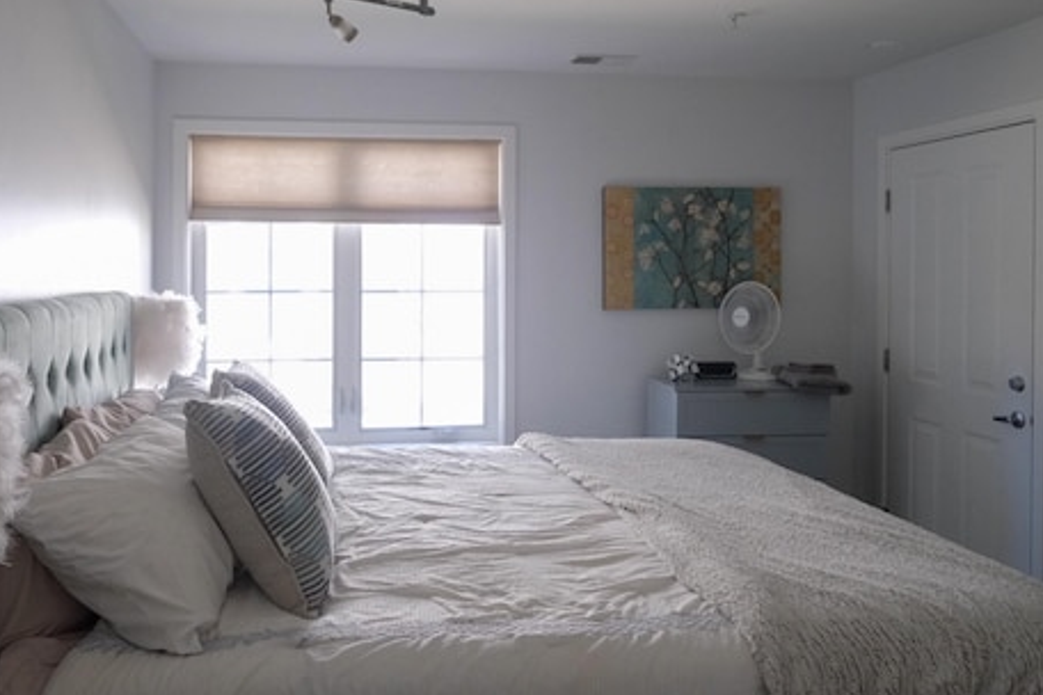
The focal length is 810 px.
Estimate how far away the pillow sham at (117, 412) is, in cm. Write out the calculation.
Edge pixels: (60, 429), (161, 399)
Actual span ~ 28.1 cm
Span in pixels = sqrt((161 - 60)**2 + (429 - 399)**2) = 105 px
Distance = focal length * actual span / span in pixels = 810 * 28.1 / 105 = 216.8 cm
